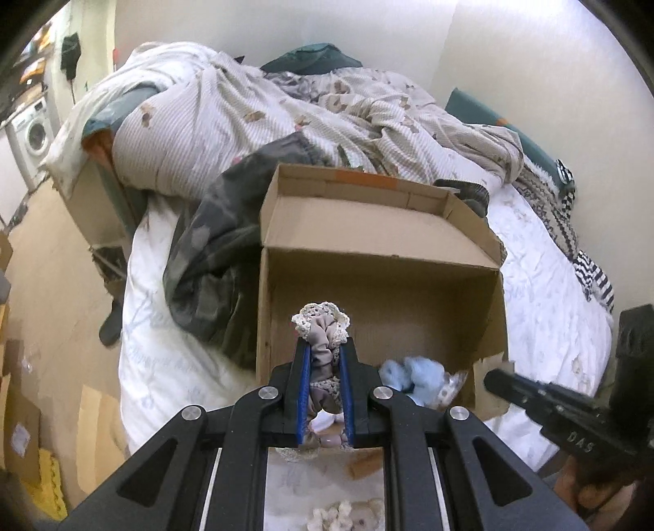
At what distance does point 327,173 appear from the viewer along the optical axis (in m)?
0.36

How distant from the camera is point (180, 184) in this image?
0.35 metres

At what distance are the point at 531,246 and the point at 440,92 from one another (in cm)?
132.0

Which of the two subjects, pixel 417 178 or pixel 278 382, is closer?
pixel 278 382

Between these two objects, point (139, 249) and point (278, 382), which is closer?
point (278, 382)

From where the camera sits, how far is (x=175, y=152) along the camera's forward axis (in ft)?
1.04

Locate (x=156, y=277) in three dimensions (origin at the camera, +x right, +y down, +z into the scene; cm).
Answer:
(-26.1, 0.0, 32.9)

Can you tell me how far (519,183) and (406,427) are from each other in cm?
116.6

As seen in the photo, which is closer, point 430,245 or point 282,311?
point 430,245

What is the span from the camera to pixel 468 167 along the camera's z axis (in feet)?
2.05

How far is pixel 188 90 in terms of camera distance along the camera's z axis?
355 mm

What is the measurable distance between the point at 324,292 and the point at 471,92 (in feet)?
5.29

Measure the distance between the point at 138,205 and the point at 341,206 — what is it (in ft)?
1.32

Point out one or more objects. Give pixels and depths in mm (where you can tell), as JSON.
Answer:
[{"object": "lace-edged scrunchie", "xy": [321, 327]}, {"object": "cardboard box", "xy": [384, 262], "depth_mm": 248}]

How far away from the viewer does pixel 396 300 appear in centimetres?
33.8

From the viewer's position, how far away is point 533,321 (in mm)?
393

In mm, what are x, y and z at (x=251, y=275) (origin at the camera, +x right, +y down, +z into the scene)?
(-91, -4, 310)

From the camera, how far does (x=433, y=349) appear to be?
12.75 inches
